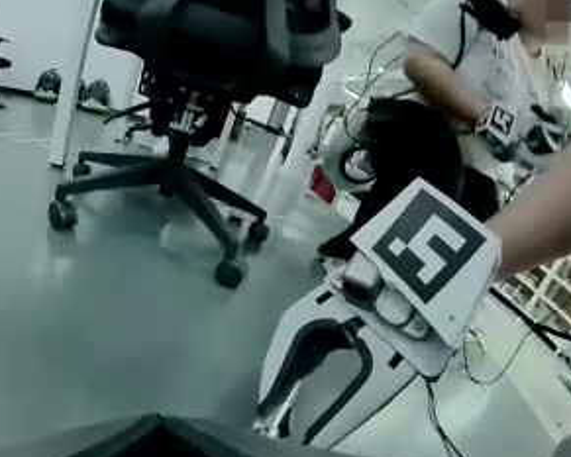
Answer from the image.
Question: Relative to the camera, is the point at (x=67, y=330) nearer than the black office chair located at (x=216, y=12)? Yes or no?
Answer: Yes.

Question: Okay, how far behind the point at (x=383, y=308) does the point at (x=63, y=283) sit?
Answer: 16.2 centimetres.

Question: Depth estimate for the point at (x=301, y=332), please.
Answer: 23.7 centimetres.

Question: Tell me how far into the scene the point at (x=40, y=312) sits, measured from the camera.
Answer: 29.9 centimetres.

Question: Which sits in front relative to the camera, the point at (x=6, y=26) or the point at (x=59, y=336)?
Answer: The point at (x=59, y=336).

